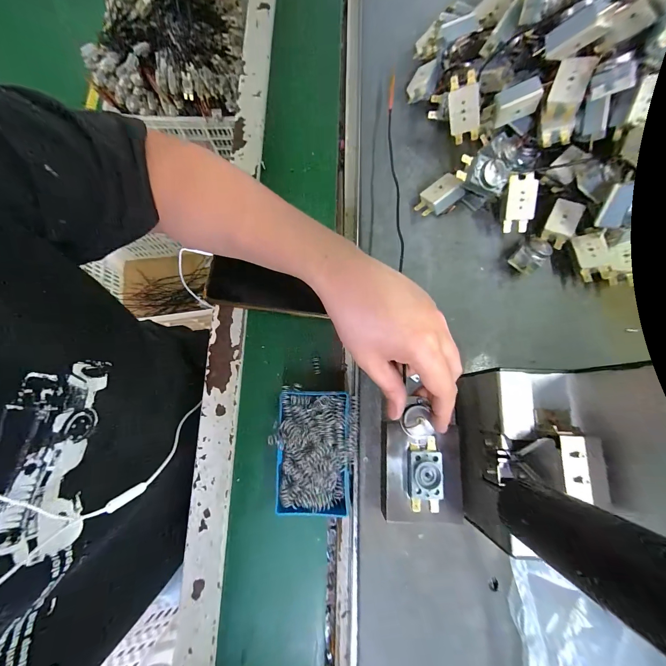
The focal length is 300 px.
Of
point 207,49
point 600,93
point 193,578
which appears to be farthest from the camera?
point 207,49

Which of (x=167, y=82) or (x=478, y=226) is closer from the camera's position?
(x=478, y=226)

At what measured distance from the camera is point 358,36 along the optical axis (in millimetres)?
464

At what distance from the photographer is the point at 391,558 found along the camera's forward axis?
269mm

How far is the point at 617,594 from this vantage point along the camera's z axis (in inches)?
4.25

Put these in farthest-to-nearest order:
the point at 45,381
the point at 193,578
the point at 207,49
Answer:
1. the point at 207,49
2. the point at 193,578
3. the point at 45,381

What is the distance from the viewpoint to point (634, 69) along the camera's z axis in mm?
241

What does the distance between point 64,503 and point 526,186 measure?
479mm

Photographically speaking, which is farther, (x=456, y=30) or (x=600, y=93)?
(x=456, y=30)

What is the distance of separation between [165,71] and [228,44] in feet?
0.588

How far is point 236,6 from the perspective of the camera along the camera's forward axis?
31.23 inches

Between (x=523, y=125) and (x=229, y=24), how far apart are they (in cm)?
89.5

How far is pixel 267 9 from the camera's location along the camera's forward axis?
44.0 cm

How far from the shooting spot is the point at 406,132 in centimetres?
36.9

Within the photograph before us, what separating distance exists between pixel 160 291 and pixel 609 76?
115.7cm

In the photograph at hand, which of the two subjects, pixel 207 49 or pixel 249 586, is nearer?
pixel 249 586

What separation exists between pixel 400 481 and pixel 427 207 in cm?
27.9

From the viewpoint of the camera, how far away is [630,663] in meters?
0.237

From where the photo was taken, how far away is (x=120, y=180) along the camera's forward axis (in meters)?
0.218

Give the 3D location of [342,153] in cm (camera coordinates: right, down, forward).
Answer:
(1.4, -24.5, 41.1)

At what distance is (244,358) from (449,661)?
1.085 ft

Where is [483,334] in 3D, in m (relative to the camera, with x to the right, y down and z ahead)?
(0.160, 0.001, 0.319)

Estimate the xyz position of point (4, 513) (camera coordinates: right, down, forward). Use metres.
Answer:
(-0.193, 0.106, 0.177)
